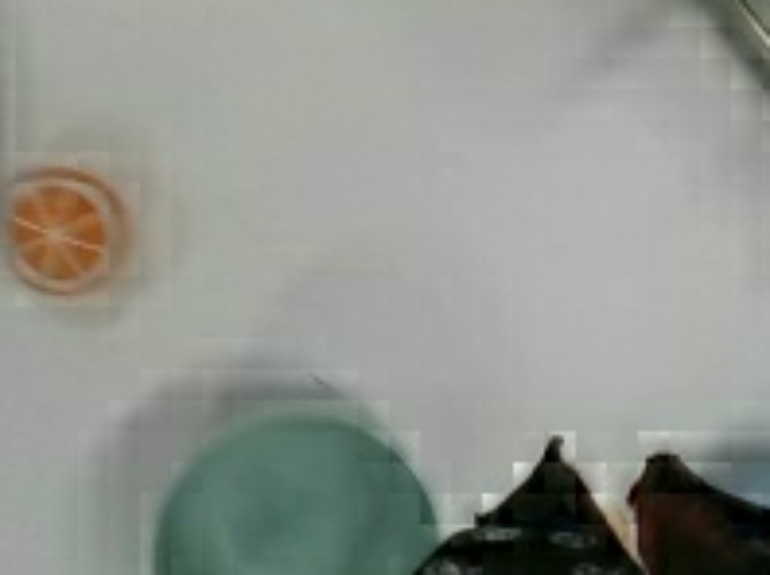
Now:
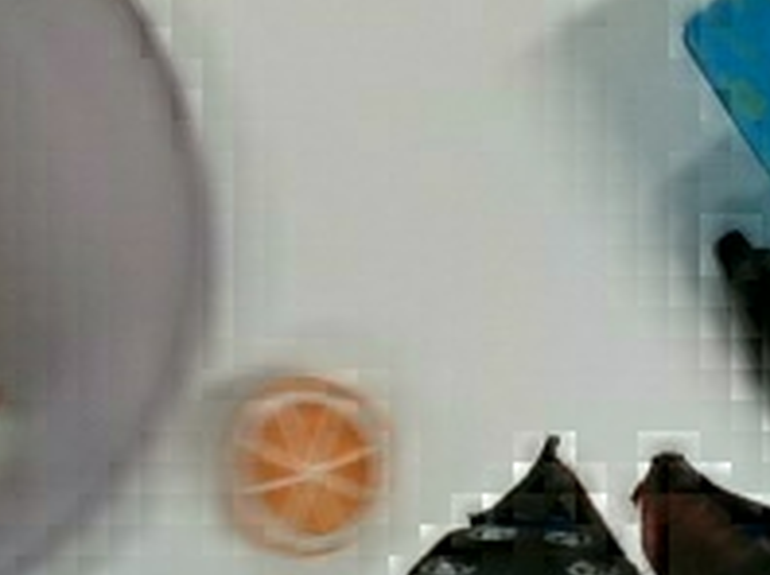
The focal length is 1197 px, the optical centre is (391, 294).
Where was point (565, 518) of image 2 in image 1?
on the gripper
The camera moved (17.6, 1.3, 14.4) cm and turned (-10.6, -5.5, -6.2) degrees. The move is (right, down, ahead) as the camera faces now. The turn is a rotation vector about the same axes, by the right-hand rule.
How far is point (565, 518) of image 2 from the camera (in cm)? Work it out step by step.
Match in image 1: it moves with the camera, so can't triangulate
Depth by eye ≈ 14.6 cm
